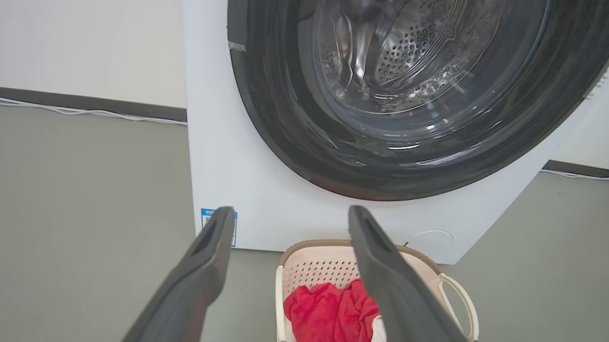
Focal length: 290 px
<question>How far do you reckon the point at (438, 162) is from the basket located at (319, 266) (m)?</question>
<answer>approx. 0.282 m</answer>
<question>If I'm looking through this camera, how far away is the point at (438, 162) (m)?</question>
<answer>approx. 0.506 m</answer>
<question>What is the distance between the camera and the point at (84, 94) (m)?</question>
<answer>approx. 0.903 m</answer>
<question>How far away from the viewer does the point at (504, 322) sit (m)?</question>
<answer>approx. 0.666 m</answer>
<question>Distance from camera: which is greater, the point at (370, 68) or the point at (128, 157)?</question>
<answer>the point at (128, 157)</answer>
